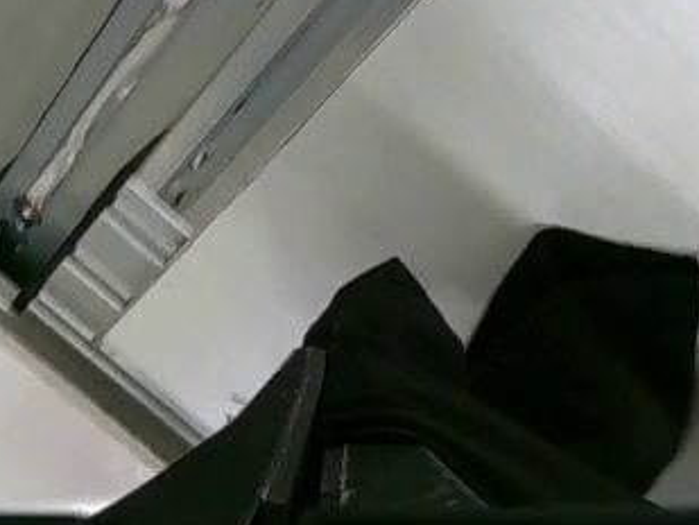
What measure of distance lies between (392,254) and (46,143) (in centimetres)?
15.0

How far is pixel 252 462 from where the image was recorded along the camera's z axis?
0.095 m

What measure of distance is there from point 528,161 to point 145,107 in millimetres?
142

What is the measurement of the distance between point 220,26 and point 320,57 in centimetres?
5.1

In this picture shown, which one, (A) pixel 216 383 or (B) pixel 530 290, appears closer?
(B) pixel 530 290

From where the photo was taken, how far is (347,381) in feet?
0.415

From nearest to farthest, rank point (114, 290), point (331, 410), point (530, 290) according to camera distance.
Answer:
point (331, 410) < point (530, 290) < point (114, 290)

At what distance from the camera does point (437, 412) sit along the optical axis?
0.379 feet

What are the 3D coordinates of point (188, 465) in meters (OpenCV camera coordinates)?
(-0.017, 0.022, 0.095)

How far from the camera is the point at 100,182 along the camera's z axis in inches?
12.53

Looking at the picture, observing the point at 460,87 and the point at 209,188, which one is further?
the point at 209,188

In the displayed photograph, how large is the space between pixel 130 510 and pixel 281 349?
0.195 meters

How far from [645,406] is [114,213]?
17.4 cm

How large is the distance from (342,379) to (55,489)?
25.2cm

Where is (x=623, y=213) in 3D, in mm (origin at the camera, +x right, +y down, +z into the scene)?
(67, -12, 216)

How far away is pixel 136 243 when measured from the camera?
0.294 meters

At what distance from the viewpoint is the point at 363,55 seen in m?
0.217

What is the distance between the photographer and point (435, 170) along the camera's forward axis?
0.744ft

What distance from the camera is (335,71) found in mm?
227

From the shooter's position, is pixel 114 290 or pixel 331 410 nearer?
pixel 331 410

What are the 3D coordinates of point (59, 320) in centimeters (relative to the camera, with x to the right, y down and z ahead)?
(-10.5, 2.1, 32.3)

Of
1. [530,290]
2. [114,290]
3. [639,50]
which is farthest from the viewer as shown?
[114,290]

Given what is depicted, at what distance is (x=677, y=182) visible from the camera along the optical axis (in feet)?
0.680
